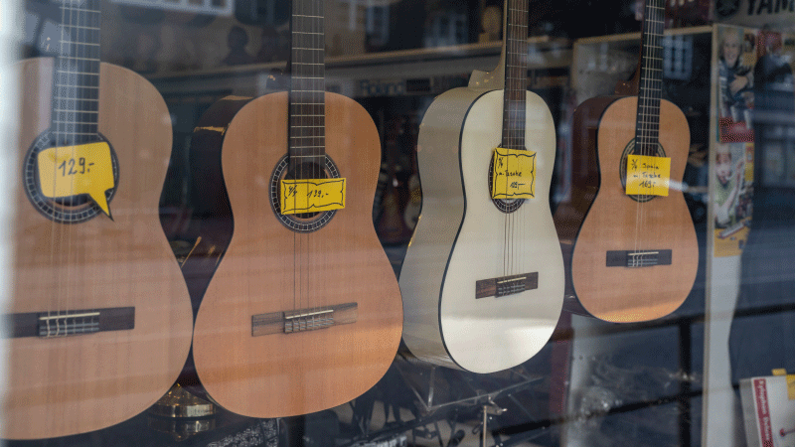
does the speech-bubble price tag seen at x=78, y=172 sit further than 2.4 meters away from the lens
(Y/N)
N

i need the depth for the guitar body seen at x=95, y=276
~1.28 meters

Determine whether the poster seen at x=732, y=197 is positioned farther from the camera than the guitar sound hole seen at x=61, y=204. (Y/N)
Y

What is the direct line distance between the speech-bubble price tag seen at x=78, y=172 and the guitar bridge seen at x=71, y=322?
~0.19 meters

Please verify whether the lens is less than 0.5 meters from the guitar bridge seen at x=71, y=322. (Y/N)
N

